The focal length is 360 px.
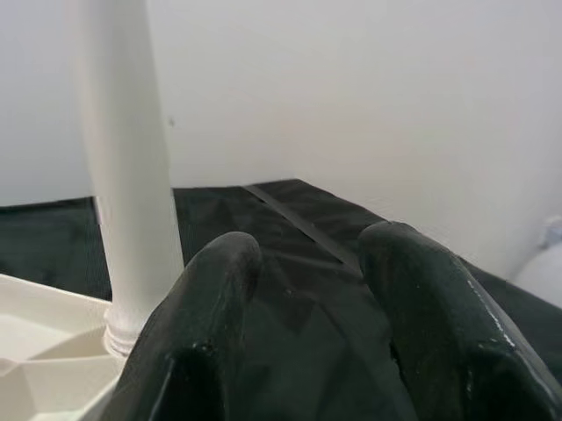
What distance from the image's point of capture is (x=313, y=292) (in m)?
0.288

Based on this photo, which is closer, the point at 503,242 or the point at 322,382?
the point at 322,382

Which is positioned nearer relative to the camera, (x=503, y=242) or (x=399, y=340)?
(x=399, y=340)

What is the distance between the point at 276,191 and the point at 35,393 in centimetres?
40.3

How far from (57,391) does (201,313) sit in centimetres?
16.0

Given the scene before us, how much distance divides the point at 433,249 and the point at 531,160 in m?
0.961

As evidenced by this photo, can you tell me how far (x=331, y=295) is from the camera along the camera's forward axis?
0.933ft

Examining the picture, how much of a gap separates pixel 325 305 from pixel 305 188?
0.300m

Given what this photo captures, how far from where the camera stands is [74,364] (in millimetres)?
176

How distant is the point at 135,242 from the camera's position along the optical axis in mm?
169

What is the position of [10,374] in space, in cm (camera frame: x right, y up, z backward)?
(-13.7, -8.5, -18.0)

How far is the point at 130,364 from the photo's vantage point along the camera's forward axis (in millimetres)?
60

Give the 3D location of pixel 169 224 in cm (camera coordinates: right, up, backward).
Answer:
(-5.5, -0.9, -17.6)

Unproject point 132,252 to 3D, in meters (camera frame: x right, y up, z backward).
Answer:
(-0.072, -0.022, -0.170)

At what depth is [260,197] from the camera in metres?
0.522

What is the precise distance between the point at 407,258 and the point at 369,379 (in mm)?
154

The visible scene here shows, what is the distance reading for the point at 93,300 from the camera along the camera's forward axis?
0.202 meters

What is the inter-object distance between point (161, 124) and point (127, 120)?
0.016 meters

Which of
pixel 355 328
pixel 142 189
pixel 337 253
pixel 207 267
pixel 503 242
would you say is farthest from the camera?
pixel 503 242

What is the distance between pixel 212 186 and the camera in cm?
53.9

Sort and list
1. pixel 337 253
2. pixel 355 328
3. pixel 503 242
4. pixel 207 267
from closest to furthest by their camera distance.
pixel 207 267, pixel 355 328, pixel 337 253, pixel 503 242

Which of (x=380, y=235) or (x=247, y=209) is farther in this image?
(x=247, y=209)

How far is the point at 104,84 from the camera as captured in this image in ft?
0.496
